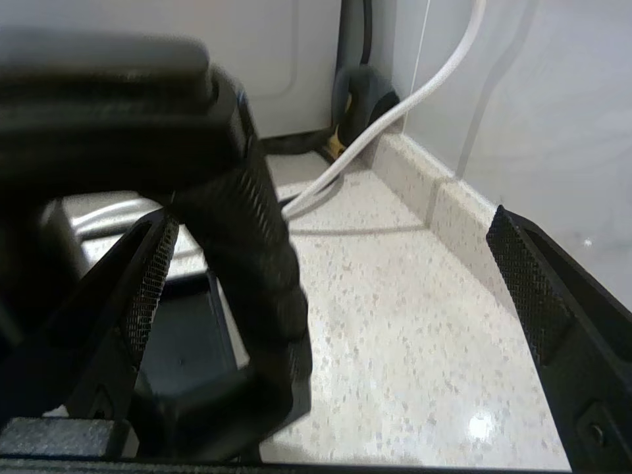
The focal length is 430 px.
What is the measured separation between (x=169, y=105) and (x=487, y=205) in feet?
0.886

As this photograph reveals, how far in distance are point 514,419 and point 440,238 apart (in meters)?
0.141

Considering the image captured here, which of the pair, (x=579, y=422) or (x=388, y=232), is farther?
(x=388, y=232)

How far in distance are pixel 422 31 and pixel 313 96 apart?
4.40 inches

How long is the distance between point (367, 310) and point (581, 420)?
0.196 m

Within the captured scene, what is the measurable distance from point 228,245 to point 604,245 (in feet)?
0.734

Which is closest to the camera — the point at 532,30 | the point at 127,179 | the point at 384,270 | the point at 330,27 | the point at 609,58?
the point at 127,179

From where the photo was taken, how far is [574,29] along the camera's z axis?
0.732 ft

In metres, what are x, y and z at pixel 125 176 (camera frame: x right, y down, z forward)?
(-0.033, -0.010, 0.072)

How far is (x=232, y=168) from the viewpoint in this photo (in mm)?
75

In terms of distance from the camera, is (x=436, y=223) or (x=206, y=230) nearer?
(x=206, y=230)

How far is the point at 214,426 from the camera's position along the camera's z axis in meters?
0.122

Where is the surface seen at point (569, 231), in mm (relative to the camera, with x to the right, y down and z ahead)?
(146, -3, 247)

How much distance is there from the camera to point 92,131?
6.7 cm

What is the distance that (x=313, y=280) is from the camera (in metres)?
0.293

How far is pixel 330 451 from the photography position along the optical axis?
203 millimetres

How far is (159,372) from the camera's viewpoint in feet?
0.734

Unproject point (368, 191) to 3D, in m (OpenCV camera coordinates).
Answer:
(0.047, -0.040, 0.375)

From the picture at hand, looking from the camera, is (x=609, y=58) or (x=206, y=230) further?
(x=609, y=58)

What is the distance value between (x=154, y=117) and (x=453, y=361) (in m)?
0.227

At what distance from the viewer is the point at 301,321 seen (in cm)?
10.9

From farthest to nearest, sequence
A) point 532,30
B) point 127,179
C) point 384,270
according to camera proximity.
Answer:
point 384,270, point 532,30, point 127,179

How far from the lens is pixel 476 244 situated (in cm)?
29.3
